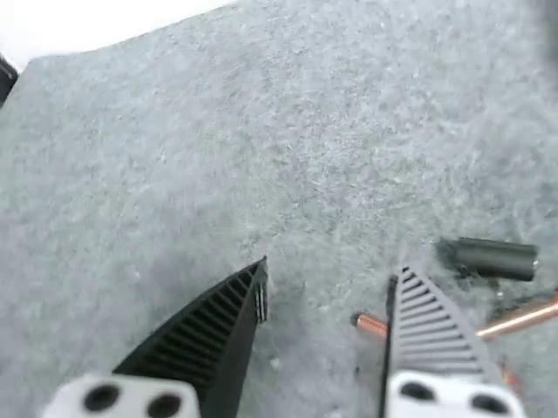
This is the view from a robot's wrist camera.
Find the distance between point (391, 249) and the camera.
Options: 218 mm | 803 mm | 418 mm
218 mm
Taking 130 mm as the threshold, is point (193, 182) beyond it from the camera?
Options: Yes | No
Yes
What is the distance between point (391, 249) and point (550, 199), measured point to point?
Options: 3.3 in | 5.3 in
3.3 in
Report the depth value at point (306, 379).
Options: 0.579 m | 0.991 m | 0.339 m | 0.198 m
0.198 m
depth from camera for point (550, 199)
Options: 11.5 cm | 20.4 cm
20.4 cm
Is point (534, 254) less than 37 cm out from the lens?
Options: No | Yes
Yes
